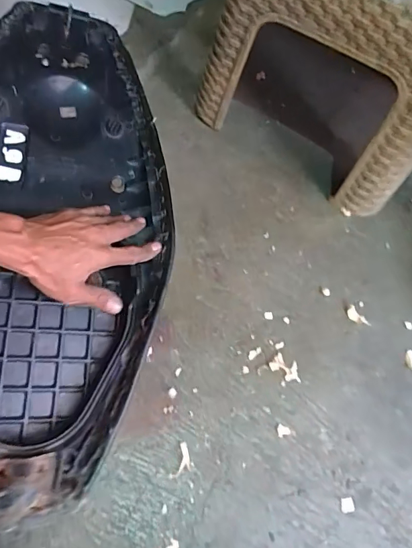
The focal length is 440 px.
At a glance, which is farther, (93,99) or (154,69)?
(154,69)

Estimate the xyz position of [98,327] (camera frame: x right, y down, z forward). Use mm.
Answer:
(-126, 55, 513)

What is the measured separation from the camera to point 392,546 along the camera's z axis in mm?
540

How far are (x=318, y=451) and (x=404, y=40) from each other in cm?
44.9

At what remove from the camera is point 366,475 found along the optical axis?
557mm

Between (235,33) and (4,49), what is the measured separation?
0.328 meters

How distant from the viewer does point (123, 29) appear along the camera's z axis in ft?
2.273

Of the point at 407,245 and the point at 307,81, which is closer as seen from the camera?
the point at 407,245

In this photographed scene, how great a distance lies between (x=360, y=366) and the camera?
1.942 ft

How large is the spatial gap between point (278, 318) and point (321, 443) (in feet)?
0.471

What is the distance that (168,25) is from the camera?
2.333 ft

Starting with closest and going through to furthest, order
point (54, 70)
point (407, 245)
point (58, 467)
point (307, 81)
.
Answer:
point (58, 467)
point (54, 70)
point (407, 245)
point (307, 81)

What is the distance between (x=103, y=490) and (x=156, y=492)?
0.057m

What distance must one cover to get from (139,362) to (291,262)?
0.813 ft

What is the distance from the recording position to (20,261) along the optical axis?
0.427 meters

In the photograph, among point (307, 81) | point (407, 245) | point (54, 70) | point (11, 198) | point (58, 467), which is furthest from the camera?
point (307, 81)

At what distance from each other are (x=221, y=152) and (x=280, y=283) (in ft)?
0.695

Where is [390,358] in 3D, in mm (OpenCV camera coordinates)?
(222, 93, 600)

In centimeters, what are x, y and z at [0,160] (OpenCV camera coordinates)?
(-26.8, -15.0, 52.6)

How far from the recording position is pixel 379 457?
0.565 meters

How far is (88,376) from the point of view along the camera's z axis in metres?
0.501

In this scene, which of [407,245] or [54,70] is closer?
[54,70]

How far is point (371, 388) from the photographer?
23.07 inches
